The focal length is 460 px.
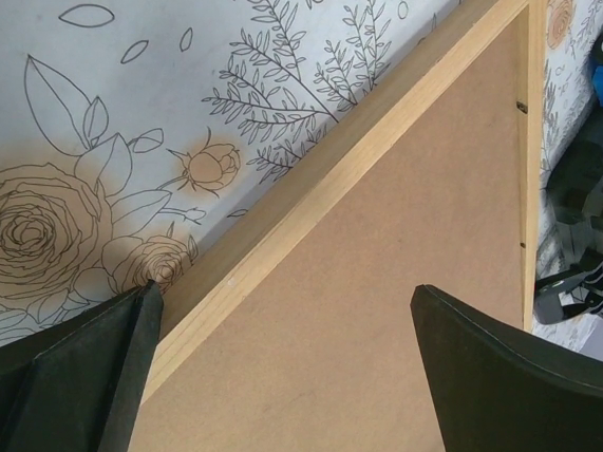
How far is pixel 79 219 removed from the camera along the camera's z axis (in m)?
0.12

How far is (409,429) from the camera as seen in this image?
1.141 feet

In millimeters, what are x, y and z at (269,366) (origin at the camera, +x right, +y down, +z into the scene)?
(-14, 61, 194)

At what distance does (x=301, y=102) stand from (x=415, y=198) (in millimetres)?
90

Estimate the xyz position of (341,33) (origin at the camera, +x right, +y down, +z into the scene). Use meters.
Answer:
(0.014, -0.067, 0.159)

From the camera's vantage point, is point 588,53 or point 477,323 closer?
point 477,323

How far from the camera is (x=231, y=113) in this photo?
5.60 inches

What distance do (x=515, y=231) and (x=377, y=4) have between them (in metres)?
0.23

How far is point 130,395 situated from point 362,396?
6.93 inches

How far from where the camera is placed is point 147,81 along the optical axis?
12.0 centimetres

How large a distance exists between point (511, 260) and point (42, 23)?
0.34 meters

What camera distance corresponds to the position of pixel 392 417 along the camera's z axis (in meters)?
0.31

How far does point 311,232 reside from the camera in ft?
0.59

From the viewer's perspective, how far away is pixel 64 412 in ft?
0.28

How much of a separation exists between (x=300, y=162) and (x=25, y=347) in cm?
10.9

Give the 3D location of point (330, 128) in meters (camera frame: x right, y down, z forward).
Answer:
(0.011, -0.037, 0.174)

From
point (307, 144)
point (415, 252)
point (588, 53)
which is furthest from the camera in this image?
point (588, 53)

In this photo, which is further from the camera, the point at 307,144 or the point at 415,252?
the point at 415,252

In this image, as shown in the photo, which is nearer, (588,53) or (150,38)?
(150,38)

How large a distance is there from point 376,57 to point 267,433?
0.17 m

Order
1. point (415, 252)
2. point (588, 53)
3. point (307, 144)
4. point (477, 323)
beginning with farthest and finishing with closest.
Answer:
point (588, 53) > point (415, 252) > point (307, 144) > point (477, 323)

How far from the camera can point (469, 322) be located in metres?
0.11

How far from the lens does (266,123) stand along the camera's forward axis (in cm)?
15.3
